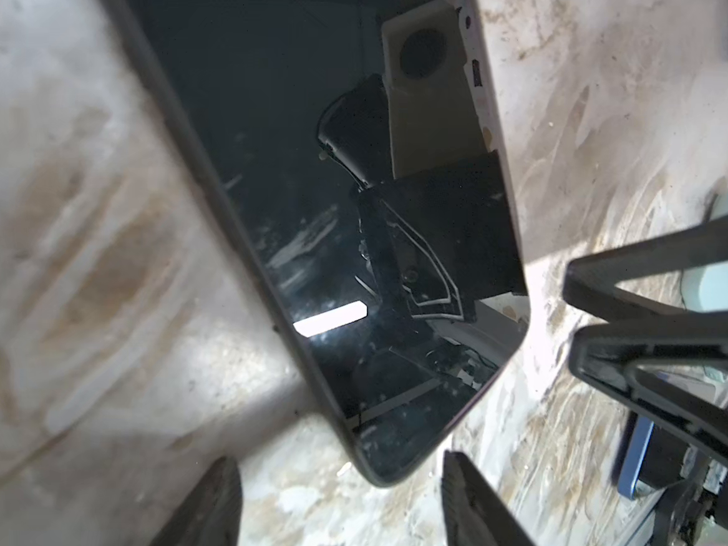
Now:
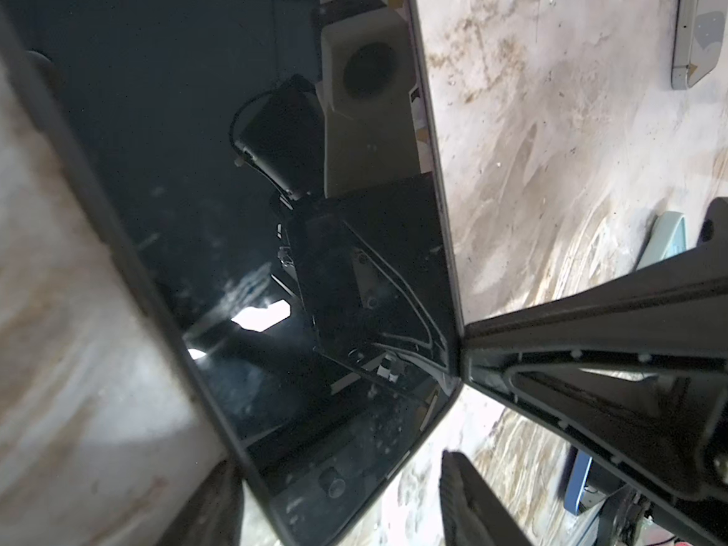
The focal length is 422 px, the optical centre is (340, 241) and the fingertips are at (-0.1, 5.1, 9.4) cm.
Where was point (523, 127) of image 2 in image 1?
[576, 88]
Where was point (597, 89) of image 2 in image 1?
[651, 55]
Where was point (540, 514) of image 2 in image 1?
[593, 496]
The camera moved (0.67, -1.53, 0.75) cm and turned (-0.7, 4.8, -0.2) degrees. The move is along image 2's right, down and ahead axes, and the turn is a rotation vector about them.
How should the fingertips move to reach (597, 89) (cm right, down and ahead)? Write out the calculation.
Match in image 1: (651, 55)
Lens distortion: small
With the camera's turn undone = (651, 55) rotated by (0.7, -4.8, 0.2) degrees = (602, 60)
Parallax in y = 60 − 89 = -29 px
Pixels from centre = 60 − 241 = -181 px
Depth = (focal length × move down − pixels from centre × move ahead) ÷ parallax = (422 × (-1.53) − (-181) × 0.75) ÷ (-29) = (-645.66 − (-135.75)) ÷ (-29) = -509.91 ÷ (-29) = 17.6 cm
Right of the camera ≈ 10.8 cm
Down from the camera ≈ -6.0 cm
Offset = (right, down, depth) − fingertips = (10.8, -6.0, 17.6) − (-0.1, 5.1, 9.4) = (10.9, -11.1, 8.2) cm
Would closing now pinch that exact spot? no
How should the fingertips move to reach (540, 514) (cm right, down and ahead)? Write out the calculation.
Match in image 1: (593, 496)
Lens distortion: small
With the camera's turn undone = (593, 496) rotated by (0.7, -4.8, 0.2) degrees = (545, 479)
Parallax in y = 479 − 514 = -35 px
Pixels from centre = 479 − 241 = 238 px
Depth = (focal length × move down − pixels from centre × move ahead) ÷ parallax = (422 × (-1.53) − 238 × 0.75) ÷ (-35) = (-645.66 − 178.5) ÷ (-35) = -824.16 ÷ (-35) = 23.5 cm
Right of the camera ≈ 11.2 cm
Down from the camera ≈ 14.2 cm
Offset = (right, down, depth) − fingertips = (11.2, 14.2, 23.5) − (-0.1, 5.1, 9.4) = (11.3, 9.1, 14.1) cm
Would closing now pinch that exact spot? no
